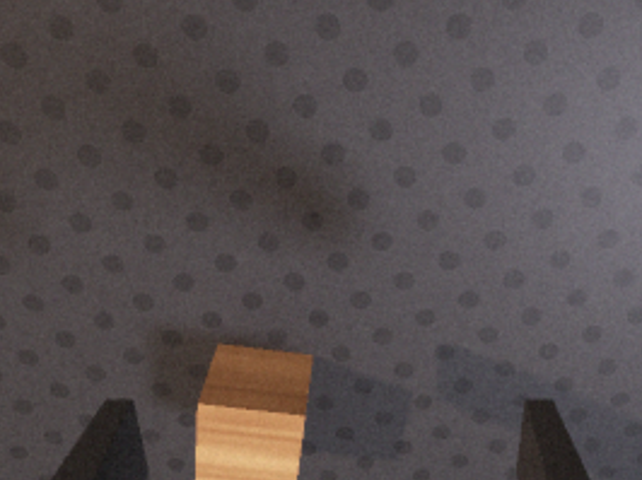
Q: Camera distance of the block at pixel column 252, row 418 (mm)? No need to be exact.
A: Looks like 176 millimeters.
Q: Which has the lower depth value, point column 47, row 309 or point column 399, row 47?
A: That's point column 399, row 47.
Q: What's the distance to point column 20, row 51 from the camera position (mm)? No need to be exact.
A: Maybe 168 millimeters.
Q: does point column 249, row 471 exceed 400 millimeters in distance from the camera
Reply YES or NO.
A: NO
Q: If you stretched a string from point column 237, row 379 straight to the block at pixel column 252, row 418, how long would it be (mm)? No need to be exact.
A: I'd say 13 millimeters.
